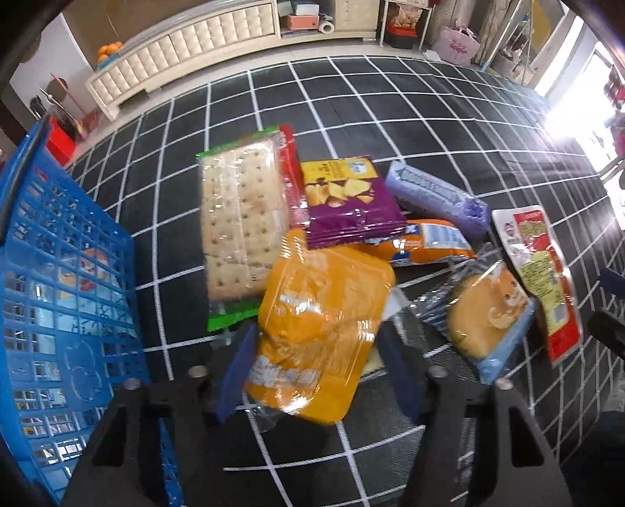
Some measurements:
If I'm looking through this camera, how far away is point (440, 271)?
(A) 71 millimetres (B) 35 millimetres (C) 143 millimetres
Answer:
C
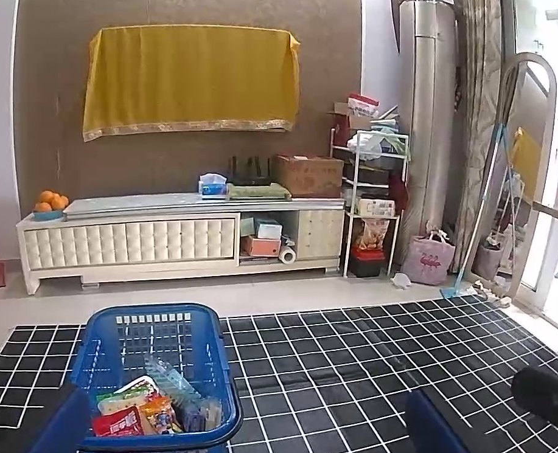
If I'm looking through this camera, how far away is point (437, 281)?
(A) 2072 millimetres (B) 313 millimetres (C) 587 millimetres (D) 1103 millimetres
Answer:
A
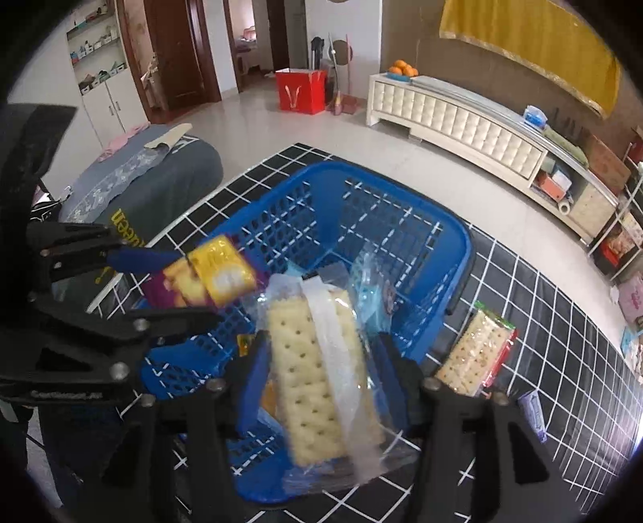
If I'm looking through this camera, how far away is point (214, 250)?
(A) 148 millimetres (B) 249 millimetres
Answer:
A
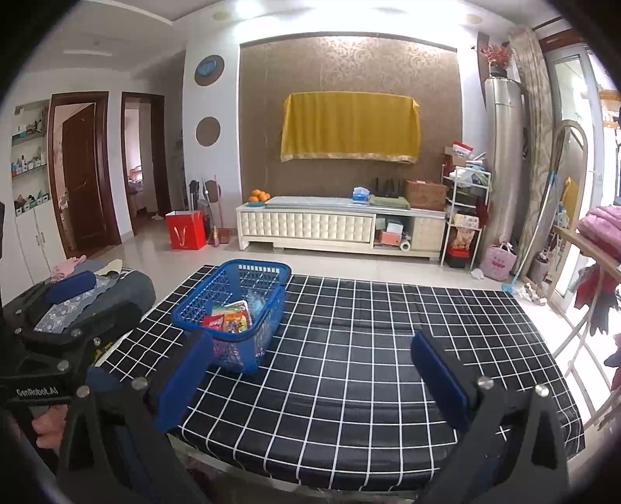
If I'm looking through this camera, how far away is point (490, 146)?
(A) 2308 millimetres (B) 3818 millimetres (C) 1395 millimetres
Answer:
C
